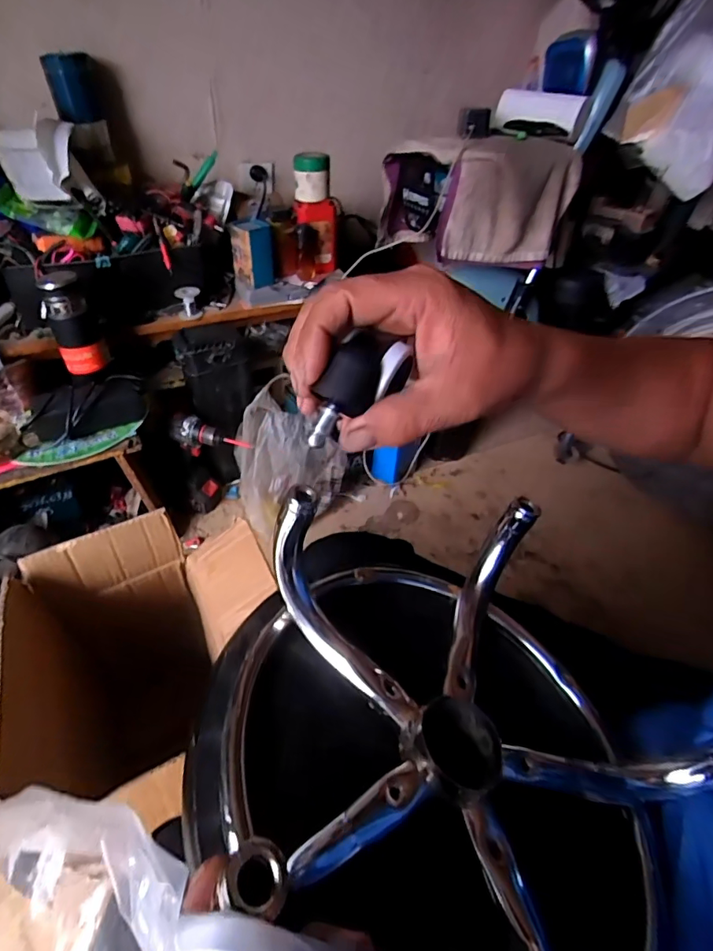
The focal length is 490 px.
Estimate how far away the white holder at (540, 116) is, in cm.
108.4
